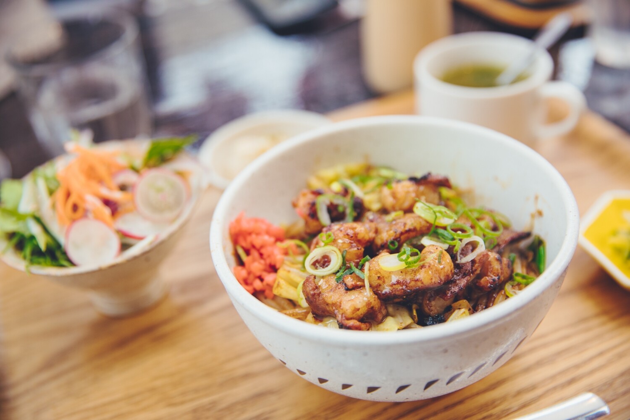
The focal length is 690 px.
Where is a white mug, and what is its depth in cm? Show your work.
Pixel: (498, 100)
Edge pixels: (414, 64), (581, 111)
Span in pixels = √((581 - 414)² + (111 - 64)²) = 173 px
Physical span ≈ 10.7 cm
Distance from the camera = focal length · physical span / span in pixels = 690 · 10.7 / 173 = 42.7 cm
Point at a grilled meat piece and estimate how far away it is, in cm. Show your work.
Pixel: (410, 276)
Edge pixels: (370, 286), (452, 263)
Span in pixels = √((452 - 370)² + (286 - 263)²) = 85 px
Physical span ≈ 3.3 cm
Distance from the camera = focal length · physical span / span in pixels = 690 · 3.3 / 85 = 26.8 cm
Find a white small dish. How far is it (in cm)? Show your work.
Pixel: (251, 140)
Edge pixels: (203, 164), (314, 112)
Span in pixels = √((314 - 203)² + (164 - 112)²) = 123 px
Physical span ≈ 8.2 cm
Distance from the camera = focal length · physical span / span in pixels = 690 · 8.2 / 123 = 46.0 cm
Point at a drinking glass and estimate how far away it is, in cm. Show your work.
Pixel: (85, 80)
Edge pixels: (30, 121), (138, 44)
Span in pixels = √((138 - 30)² + (121 - 44)²) = 133 px
Physical span ≈ 10.1 cm
Distance from the camera = focal length · physical span / span in pixels = 690 · 10.1 / 133 = 52.4 cm
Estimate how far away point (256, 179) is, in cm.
32.5
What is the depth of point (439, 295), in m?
0.277
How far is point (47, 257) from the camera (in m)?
0.328
